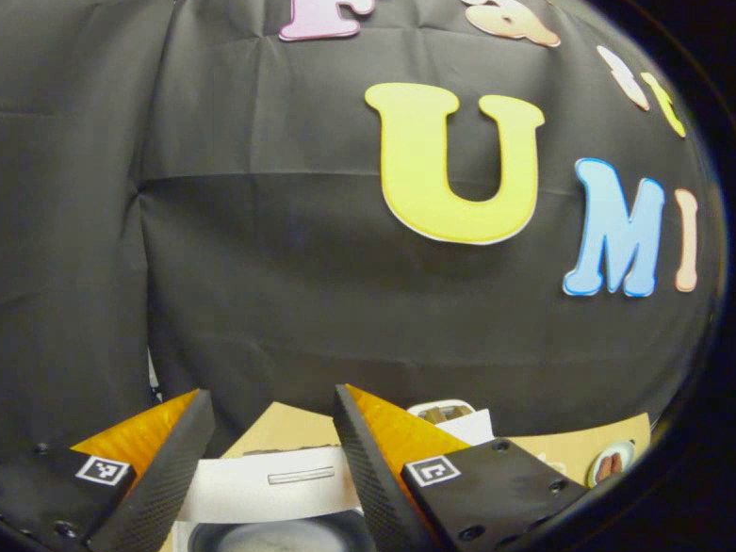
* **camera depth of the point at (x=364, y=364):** 0.634 m.
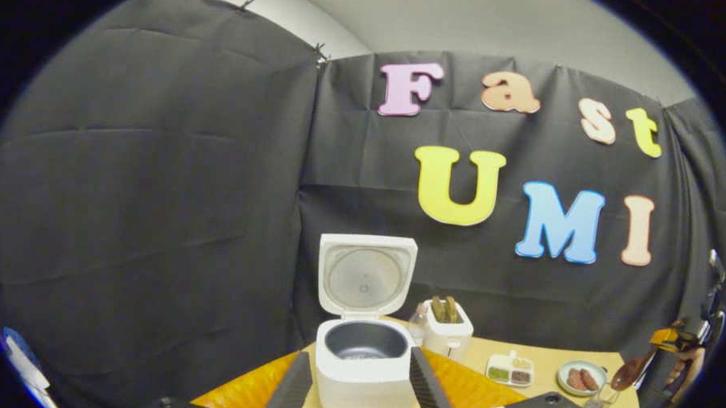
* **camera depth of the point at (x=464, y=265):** 0.949 m.
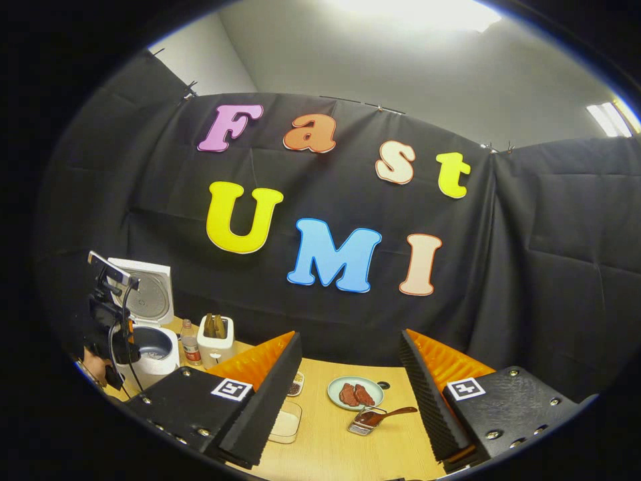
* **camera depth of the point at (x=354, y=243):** 0.826 m.
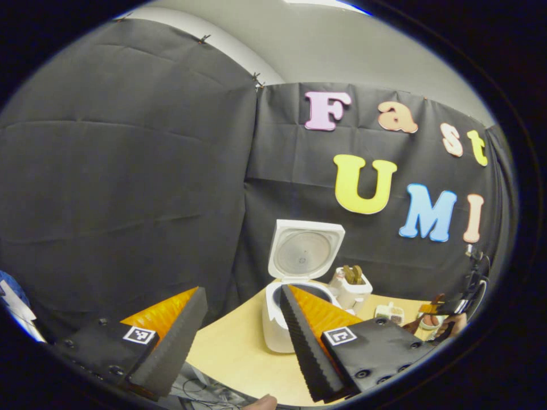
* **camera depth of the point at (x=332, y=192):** 0.992 m.
